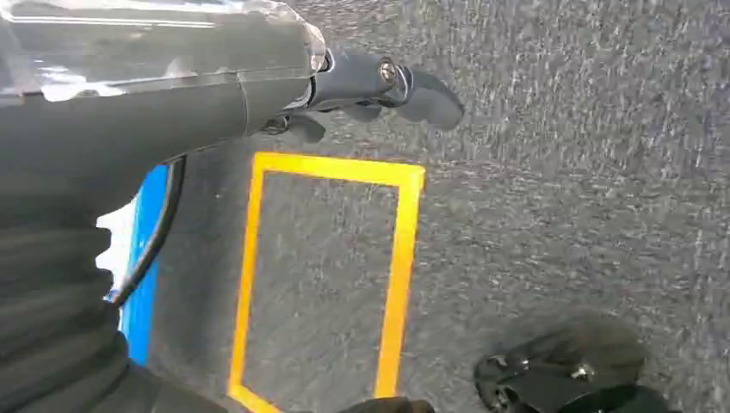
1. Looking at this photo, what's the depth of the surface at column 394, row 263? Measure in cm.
36.9 centimetres.
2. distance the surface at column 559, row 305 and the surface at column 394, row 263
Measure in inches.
5.9 inches.
